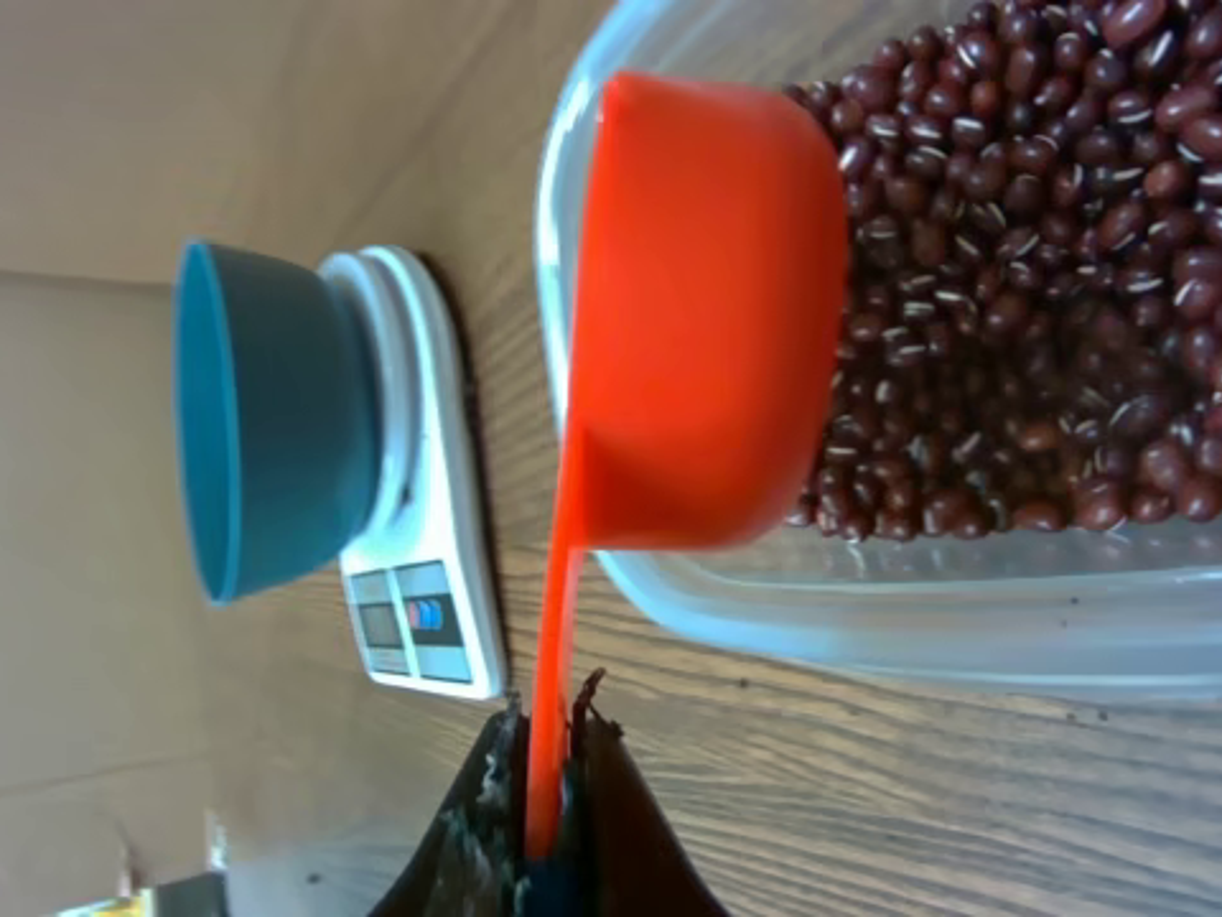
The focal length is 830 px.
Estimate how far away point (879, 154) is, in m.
0.151
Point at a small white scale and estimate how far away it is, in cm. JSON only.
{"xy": [416, 574], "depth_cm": 38.8}
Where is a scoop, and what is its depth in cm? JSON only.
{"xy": [716, 225], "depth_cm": 9.2}
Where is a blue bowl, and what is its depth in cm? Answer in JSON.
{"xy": [276, 360], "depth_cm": 32.2}
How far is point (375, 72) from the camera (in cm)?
46.2
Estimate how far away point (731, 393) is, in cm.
9.2
